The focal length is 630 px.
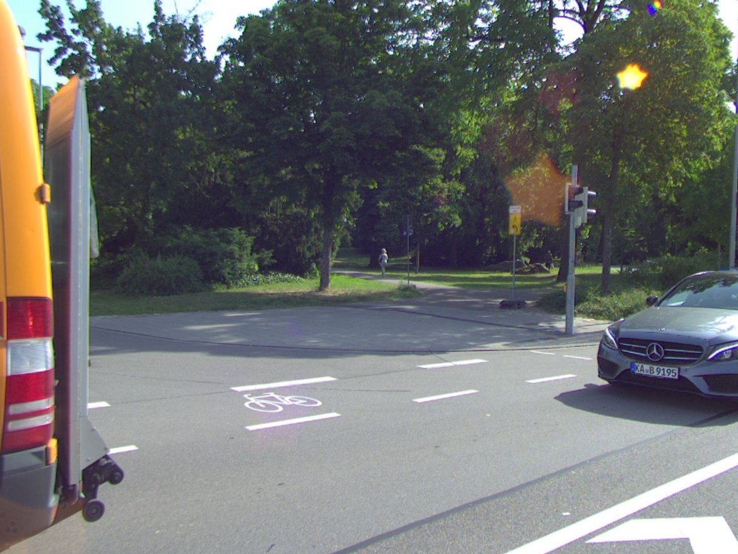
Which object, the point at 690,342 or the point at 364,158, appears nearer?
the point at 690,342

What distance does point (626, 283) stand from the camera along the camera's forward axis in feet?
66.0

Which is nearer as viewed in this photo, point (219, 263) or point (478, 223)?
point (219, 263)

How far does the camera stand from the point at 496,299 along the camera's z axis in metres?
20.5

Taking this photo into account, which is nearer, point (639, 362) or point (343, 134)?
point (639, 362)

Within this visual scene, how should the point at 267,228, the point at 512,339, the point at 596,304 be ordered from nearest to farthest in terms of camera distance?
the point at 512,339 < the point at 596,304 < the point at 267,228

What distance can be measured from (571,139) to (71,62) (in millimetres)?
17567

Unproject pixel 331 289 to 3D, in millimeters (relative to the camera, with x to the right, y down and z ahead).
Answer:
(-1360, 439, 22532)

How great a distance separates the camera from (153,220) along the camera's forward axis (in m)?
25.7

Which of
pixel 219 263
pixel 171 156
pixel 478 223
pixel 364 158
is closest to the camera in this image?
pixel 171 156

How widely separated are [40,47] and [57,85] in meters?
0.15

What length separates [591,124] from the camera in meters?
18.7

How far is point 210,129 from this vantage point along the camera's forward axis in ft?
78.7

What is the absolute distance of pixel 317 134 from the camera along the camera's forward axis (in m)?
19.8

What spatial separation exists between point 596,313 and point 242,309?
377 inches

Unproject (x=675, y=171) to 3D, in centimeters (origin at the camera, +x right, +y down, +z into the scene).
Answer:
(937, -311, 1921)

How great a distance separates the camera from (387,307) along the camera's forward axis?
17353 millimetres

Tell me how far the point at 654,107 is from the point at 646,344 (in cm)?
1313

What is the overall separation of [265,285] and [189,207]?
300 inches

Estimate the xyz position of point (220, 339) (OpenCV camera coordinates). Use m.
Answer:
(-2.75, 1.10, 11.53)

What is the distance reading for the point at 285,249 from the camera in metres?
27.2

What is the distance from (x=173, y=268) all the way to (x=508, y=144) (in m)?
14.1

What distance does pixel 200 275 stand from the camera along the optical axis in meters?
21.0
